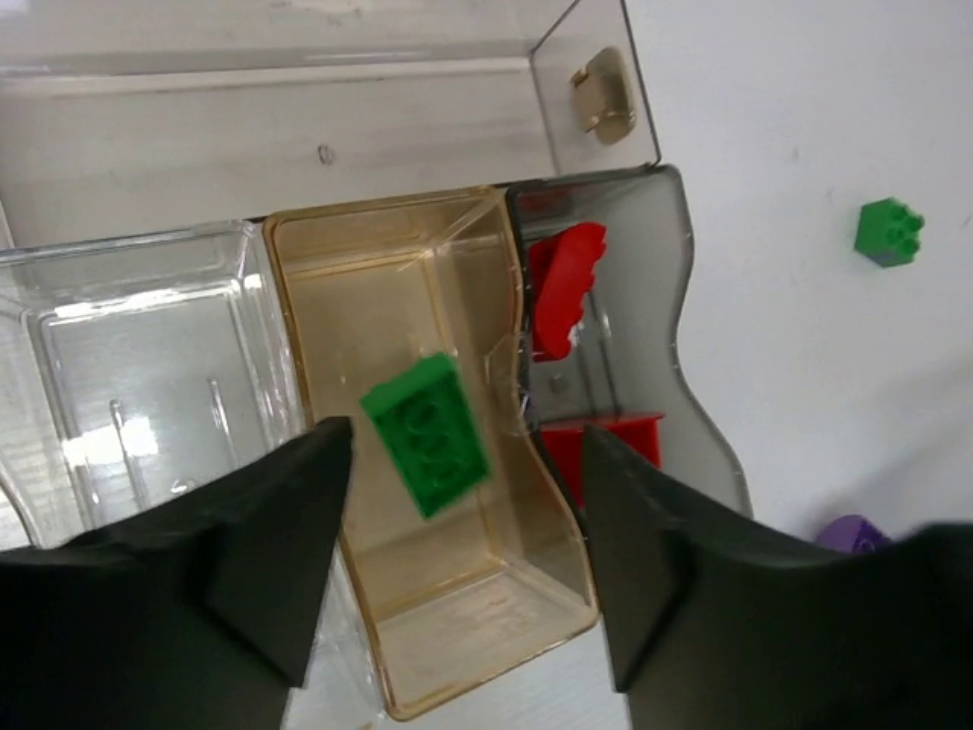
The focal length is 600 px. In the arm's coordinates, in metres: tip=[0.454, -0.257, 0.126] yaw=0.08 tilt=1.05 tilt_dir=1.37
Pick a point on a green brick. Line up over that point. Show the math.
Green brick: pixel (420, 414)
Going straight down, the gripper lands at: (389, 435)
Gap right in the image ≈ 0.011 m
Gap up in the image ≈ 0.007 m
Image right, in the arm's axes = (cos(yaw), sin(yaw)) = (cos(0.08), sin(0.08)) = (0.997, 0.080)
Image up, in the arm's axes = (-sin(yaw), cos(yaw)) = (-0.080, 0.997)
Move = gap right × image right + gap up × image up = 0.011 × (0.997, 0.080) + 0.007 × (-0.080, 0.997) = (0.010, 0.008) m
Goal = tip + move = (0.454, -0.257) + (0.010, 0.008) = (0.464, -0.249) m
Length of the move = √(0.010² + 0.008²) = 0.013 m
Lined up to begin with (within 0.02 m)? 0.013 < 0.02, so yes
